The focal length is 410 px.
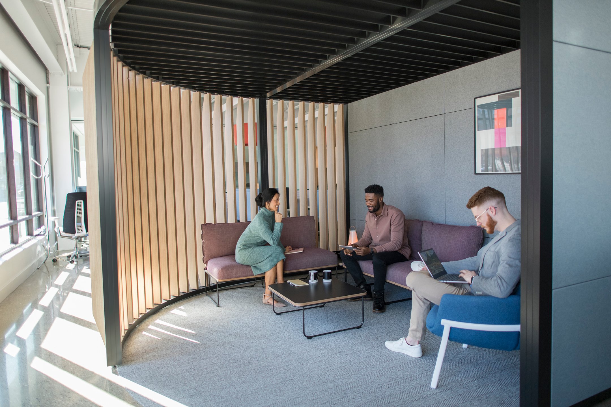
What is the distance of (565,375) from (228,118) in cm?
461

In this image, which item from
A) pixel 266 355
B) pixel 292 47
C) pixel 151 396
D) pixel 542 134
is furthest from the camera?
pixel 292 47

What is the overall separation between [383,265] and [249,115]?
281cm

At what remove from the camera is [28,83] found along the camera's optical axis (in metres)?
7.29

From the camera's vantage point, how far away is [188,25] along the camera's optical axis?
3363mm

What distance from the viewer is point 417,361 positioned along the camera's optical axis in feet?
10.7

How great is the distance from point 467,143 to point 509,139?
531mm

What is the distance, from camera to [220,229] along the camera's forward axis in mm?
5176

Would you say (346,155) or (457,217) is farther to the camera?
(346,155)

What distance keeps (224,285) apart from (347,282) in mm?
1685

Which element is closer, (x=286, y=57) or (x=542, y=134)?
(x=542, y=134)

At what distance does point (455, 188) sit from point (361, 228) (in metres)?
1.88

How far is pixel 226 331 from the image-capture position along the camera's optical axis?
157 inches

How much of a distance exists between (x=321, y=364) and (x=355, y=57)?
9.98ft

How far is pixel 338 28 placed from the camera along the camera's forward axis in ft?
11.8

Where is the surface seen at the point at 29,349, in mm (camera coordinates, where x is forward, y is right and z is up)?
(3643, -2444, -1296)

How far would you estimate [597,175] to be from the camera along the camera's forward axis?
2.41 m

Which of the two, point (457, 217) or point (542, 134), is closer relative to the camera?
point (542, 134)

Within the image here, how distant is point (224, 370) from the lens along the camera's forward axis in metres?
3.17

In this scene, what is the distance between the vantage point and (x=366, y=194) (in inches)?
200

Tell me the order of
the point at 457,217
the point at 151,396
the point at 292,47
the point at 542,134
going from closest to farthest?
1. the point at 542,134
2. the point at 151,396
3. the point at 292,47
4. the point at 457,217

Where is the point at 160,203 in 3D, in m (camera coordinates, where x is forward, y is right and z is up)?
(4.70, -1.66, 0.00)

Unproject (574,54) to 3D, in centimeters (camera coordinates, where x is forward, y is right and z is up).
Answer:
(228, 149, 83)
